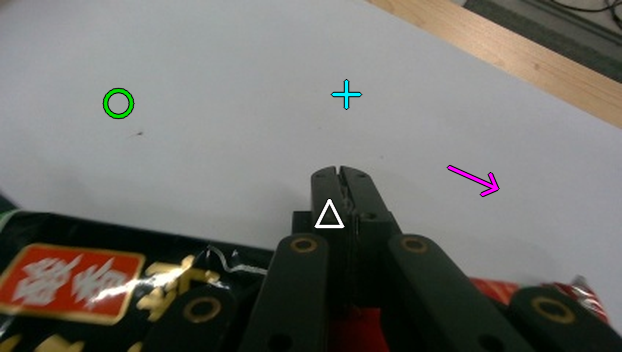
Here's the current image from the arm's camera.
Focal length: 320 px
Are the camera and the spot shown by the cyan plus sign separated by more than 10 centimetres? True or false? true
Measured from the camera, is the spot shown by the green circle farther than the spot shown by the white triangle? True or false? true
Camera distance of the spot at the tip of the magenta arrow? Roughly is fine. approximately 15 centimetres
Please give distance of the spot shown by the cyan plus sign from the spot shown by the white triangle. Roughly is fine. approximately 10 centimetres
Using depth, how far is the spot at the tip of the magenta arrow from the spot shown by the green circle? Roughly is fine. approximately 18 centimetres
